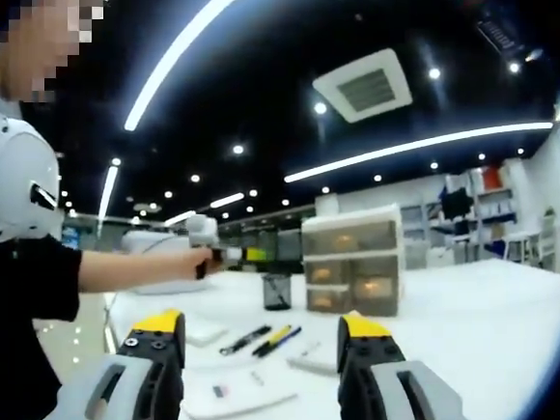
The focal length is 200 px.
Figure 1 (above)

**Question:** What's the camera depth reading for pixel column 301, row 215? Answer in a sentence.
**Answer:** The depth of pixel column 301, row 215 is 5834 millimeters.

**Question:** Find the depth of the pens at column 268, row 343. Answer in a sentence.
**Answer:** The distance between the lens and the pens at column 268, row 343 is 286 millimeters.

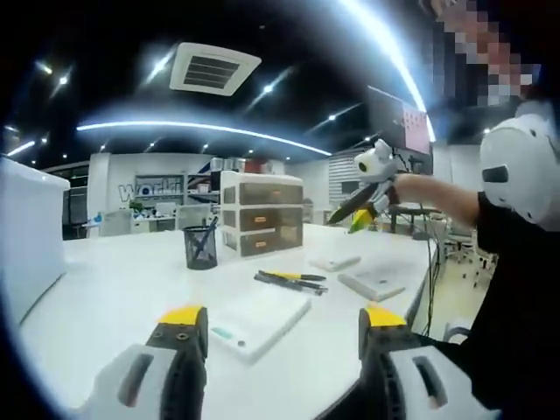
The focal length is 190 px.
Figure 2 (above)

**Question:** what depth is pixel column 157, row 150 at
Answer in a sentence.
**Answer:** By my estimate, pixel column 157, row 150 is 4184 millimeters from the camera.

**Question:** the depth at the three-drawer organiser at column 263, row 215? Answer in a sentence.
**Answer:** The distance from the camera to the three-drawer organiser at column 263, row 215 is 508 millimeters.

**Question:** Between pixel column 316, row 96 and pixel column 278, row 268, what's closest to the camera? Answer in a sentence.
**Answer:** Comparing how far pixel column 316, row 96 and pixel column 278, row 268 are from the camera, the nearer is pixel column 278, row 268.

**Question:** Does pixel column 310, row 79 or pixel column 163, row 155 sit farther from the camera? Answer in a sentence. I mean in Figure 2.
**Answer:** Of pixel column 310, row 79 and pixel column 163, row 155, the more distant from the viewpoint is pixel column 163, row 155.

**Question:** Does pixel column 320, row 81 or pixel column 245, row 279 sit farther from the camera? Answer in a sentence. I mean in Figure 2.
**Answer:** For pixel column 320, row 81 versus pixel column 245, row 279, the deeper object is pixel column 320, row 81.

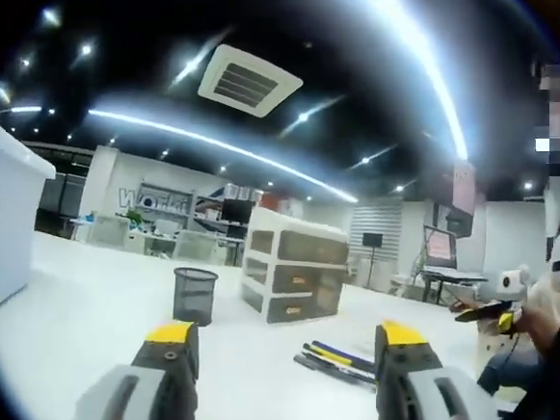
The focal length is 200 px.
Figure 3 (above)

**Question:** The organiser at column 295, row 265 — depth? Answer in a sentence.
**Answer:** The distance from the camera to the organiser at column 295, row 265 is 408 millimeters.

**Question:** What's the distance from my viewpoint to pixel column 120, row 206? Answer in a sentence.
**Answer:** The image puts pixel column 120, row 206 at a depth of 3831 millimeters.

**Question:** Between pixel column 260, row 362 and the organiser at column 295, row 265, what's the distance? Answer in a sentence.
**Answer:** The organiser at column 295, row 265 lies at a distance from pixel column 260, row 362 of about 213 millimeters.

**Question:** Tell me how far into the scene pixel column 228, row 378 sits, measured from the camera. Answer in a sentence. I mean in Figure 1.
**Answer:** Seen from the camera, pixel column 228, row 378 lies at a depth of 167 millimeters.

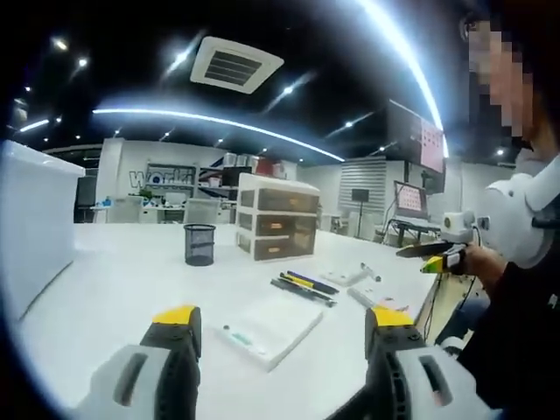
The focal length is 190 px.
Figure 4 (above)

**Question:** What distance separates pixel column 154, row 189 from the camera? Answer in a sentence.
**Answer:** The depth of pixel column 154, row 189 is 4061 millimeters.

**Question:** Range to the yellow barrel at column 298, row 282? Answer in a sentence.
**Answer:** The camera's distance to the yellow barrel at column 298, row 282 comes out to 394 millimeters.

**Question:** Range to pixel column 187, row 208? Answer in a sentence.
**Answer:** From the lens, pixel column 187, row 208 is about 1953 millimeters away.

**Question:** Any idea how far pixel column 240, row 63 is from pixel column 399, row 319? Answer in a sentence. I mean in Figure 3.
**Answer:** The distance from pixel column 240, row 63 to pixel column 399, row 319 is 2167 millimeters.

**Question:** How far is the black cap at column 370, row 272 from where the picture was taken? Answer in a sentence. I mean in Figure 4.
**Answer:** The camera is separated from the black cap at column 370, row 272 by 458 millimeters.

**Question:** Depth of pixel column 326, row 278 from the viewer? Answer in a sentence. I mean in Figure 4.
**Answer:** Pixel column 326, row 278 sits 422 millimeters from the camera.

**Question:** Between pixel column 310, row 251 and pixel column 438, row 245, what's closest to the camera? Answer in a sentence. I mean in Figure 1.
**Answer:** Looking at pixel column 310, row 251 and pixel column 438, row 245, what sits nearer the lens is pixel column 310, row 251.

